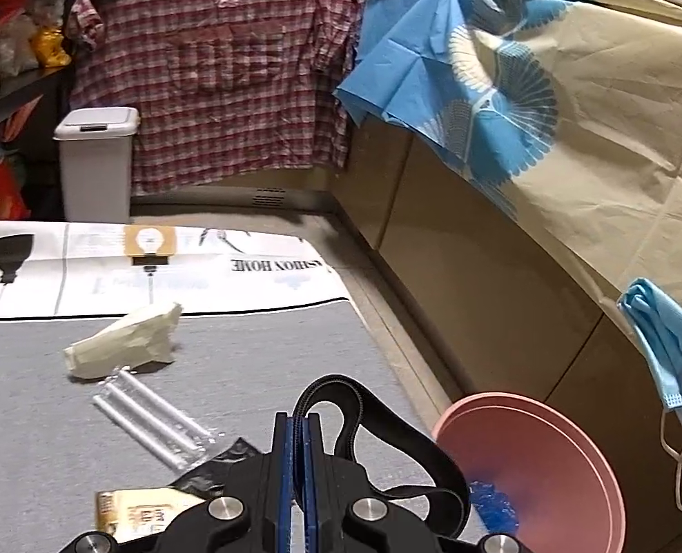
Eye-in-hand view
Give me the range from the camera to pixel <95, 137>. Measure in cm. 77.7 centimetres
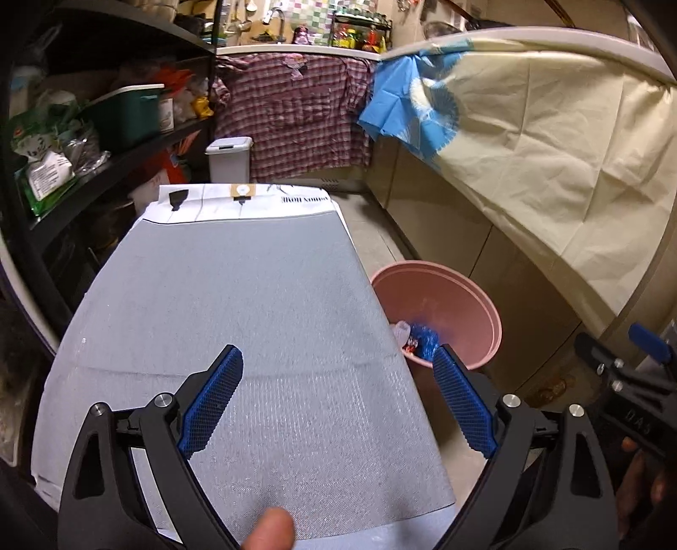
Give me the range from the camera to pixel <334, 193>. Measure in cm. 144.5 centimetres
